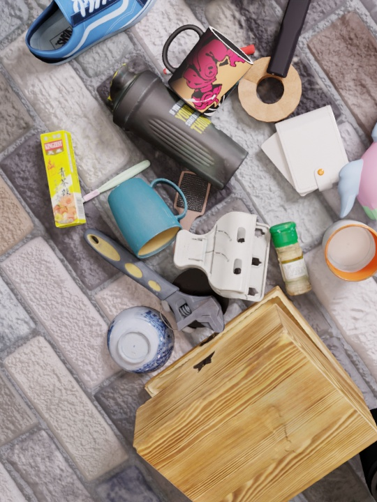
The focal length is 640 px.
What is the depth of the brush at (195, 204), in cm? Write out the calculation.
Edge pixels: (196, 174), (183, 229)
True size across the line of sight ≈ 8.9 cm
Apparent size = sqrt((196 - 183)^2 + (229 - 174)^2) = 57 px
Depth = focal length * true size / apparent size = 640 * 8.9 / 57 = 99.9 cm
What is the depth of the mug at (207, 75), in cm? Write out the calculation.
Edge pixels: (252, 45), (199, 112)
True size across the line of sight ≈ 12.3 cm
Apparent size = sqrt((252 - 199)^2 + (112 - 45)^2) = 85 px
Depth = focal length * true size / apparent size = 640 * 12.3 / 85 = 92.6 cm
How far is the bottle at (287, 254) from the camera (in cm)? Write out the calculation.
Edge pixels: (281, 223), (299, 294)
True size across the line of sight ≈ 11.4 cm
Apparent size = sqrt((299 - 281)^2 + (294 - 223)^2) = 73 px
Depth = focal length * true size / apparent size = 640 * 11.4 / 73 = 99.9 cm
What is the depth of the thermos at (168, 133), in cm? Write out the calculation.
Edge pixels: (110, 82), (239, 168)
True size across the line of sight ≈ 23.1 cm
Apparent size = sqrt((239 - 110)^2 + (168 - 82)^2) = 155 px
Depth = focal length * true size / apparent size = 640 * 23.1 / 155 = 95.4 cm
